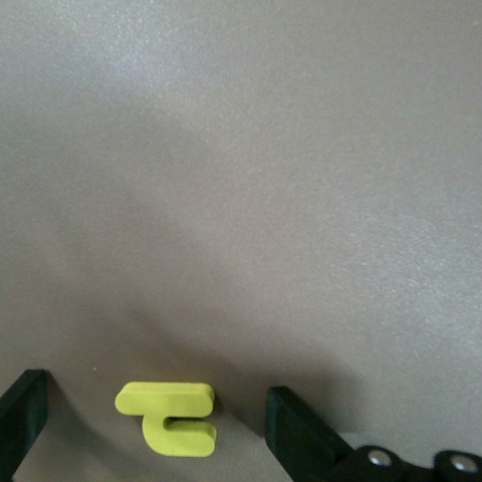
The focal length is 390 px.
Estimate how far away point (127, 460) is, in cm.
14.3
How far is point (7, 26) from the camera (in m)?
0.13
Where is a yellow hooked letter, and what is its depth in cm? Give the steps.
Pixel: (168, 418)
Opposite edges: (165, 382), (165, 455)
Span in the image = 455 - 382 = 73 px
Actual span ≈ 2.4 cm
Distance from the camera = focal length × actual span / span in the image = 390 × 2.4 / 73 = 12.8 cm
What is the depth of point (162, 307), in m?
0.14
